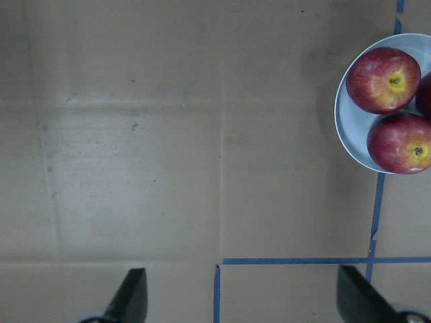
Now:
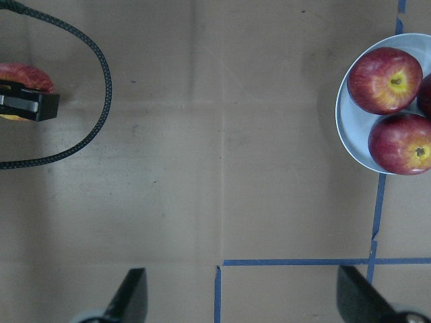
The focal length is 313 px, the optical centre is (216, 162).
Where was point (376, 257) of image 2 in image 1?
[375, 256]
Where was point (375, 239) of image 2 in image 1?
[374, 238]
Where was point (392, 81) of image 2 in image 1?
[390, 80]
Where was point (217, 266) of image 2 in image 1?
[216, 265]
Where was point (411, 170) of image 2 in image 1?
[410, 169]
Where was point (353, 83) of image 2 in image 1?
[352, 83]
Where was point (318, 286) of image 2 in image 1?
[317, 285]
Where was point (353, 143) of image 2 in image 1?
[352, 143]
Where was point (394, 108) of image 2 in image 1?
[393, 107]
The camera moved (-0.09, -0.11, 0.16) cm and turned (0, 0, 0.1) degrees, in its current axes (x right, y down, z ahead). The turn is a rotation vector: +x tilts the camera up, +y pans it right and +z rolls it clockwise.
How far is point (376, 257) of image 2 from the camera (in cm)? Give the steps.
Match in image 1: (375, 256)
Lens distortion: small
Corrected for the turn = (375, 256) rotated by (0, 0, -0.1) degrees = (375, 256)
Shift in x = 375 − 376 = -1 px, too small to triangulate
Estimated depth ≈ 47.7 cm
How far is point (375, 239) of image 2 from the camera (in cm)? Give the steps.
Match in image 1: (374, 238)
Lens distortion: small
Corrected for the turn = (374, 238) rotated by (0, 0, -0.1) degrees = (374, 238)
Shift in x = 374 − 375 = -1 px, too small to triangulate
Estimated depth ≈ 47.1 cm
